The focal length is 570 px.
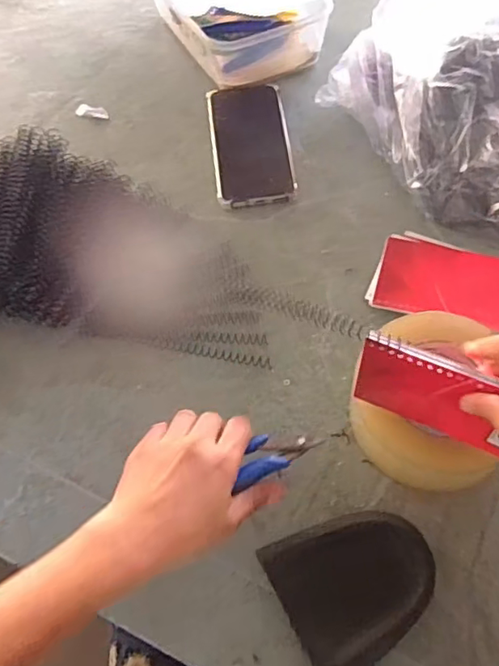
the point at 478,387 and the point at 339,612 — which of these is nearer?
the point at 478,387

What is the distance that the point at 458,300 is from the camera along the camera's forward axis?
0.49m

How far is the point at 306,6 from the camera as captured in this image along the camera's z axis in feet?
2.17

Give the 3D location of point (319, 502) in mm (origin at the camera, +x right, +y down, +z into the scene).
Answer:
(56, 132, 435)

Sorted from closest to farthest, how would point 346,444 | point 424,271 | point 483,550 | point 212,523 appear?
point 212,523 → point 483,550 → point 346,444 → point 424,271

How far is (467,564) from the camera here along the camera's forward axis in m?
0.39

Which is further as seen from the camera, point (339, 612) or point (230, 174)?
point (230, 174)

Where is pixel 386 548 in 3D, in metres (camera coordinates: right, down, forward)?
(0.097, 0.151, 0.387)

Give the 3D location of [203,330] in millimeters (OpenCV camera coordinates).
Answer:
(-39, -2, 512)

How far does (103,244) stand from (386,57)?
0.35 m

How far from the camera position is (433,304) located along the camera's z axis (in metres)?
0.49

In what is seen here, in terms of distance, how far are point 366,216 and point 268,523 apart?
31.4cm

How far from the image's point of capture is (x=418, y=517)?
41.4cm

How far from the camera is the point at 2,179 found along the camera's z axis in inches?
20.70

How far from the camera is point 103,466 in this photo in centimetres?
46.1

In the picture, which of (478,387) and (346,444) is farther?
(346,444)

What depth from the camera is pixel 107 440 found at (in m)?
0.47

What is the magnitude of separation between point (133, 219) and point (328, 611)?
383 mm

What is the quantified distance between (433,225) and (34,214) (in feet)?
1.22

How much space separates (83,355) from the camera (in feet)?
1.69

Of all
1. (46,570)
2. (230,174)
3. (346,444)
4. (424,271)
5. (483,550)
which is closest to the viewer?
(46,570)

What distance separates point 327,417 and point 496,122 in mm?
324

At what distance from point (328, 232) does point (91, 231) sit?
22.3 centimetres
